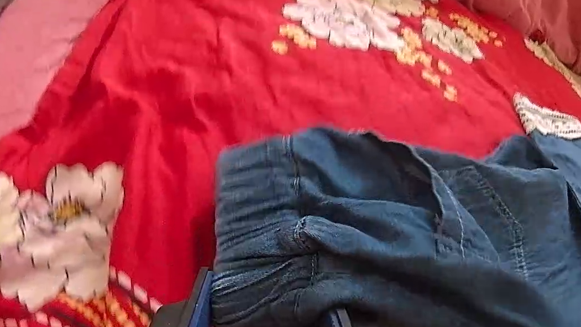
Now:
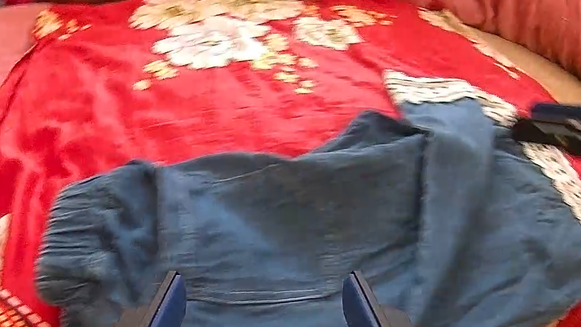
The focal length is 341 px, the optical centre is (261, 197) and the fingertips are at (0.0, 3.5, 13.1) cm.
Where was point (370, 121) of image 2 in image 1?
[522, 145]
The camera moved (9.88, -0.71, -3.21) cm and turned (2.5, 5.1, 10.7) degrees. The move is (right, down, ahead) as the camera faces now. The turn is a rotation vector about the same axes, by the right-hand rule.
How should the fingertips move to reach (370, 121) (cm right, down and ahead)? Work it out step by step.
In image 1: (522, 145)
Lens distortion: too large to triangulate
Depth ≈ 29.2 cm
Right of the camera ≈ 9.8 cm
Down from the camera ≈ -6.8 cm
Offset = (right, down, depth) - fingertips = (9.8, -6.8, 29.2) - (0.0, 3.5, 13.1) = (9.8, -10.3, 16.1) cm
Is that point where the fingertips would close? no
